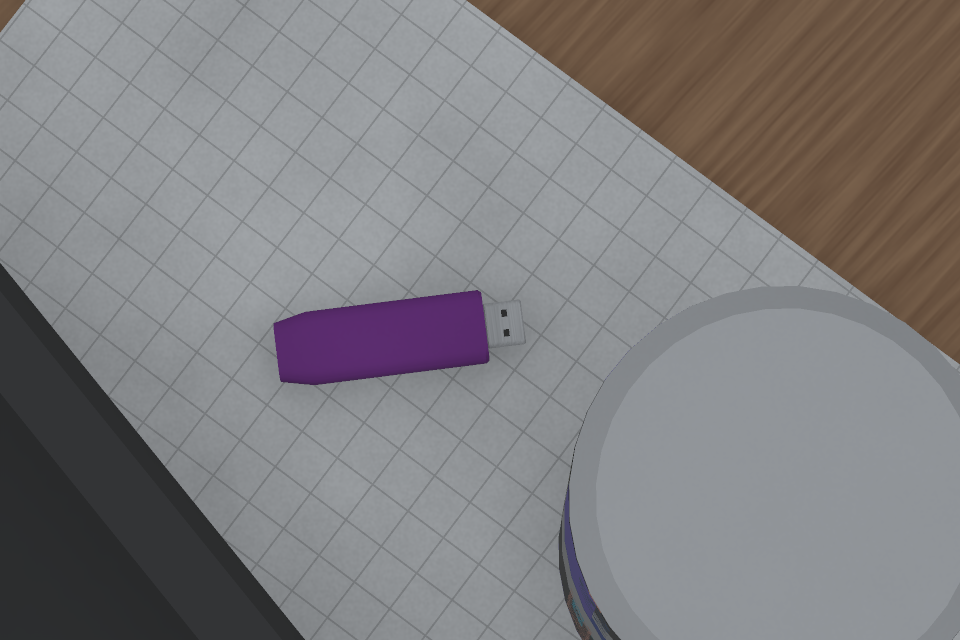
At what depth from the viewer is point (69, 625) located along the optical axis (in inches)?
27.91

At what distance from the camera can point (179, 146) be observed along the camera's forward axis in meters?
0.723

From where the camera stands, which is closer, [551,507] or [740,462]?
[740,462]

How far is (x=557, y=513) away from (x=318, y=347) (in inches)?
2.09

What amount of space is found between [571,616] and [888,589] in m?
0.124

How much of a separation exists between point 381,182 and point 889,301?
0.096 metres

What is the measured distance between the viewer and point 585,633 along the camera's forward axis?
0.679 metres

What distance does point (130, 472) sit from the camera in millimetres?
495

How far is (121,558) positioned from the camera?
71.0 centimetres

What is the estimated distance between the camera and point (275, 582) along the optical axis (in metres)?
0.713

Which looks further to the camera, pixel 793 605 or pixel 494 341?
pixel 494 341

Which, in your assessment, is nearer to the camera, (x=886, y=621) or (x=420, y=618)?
(x=886, y=621)

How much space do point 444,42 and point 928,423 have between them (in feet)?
0.545

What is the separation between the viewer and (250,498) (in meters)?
0.715

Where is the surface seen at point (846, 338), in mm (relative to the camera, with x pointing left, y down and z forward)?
(-56, 3, 595)

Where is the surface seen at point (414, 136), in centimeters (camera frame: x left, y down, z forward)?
(1.2, -3.4, 72.3)

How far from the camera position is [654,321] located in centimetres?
71.8
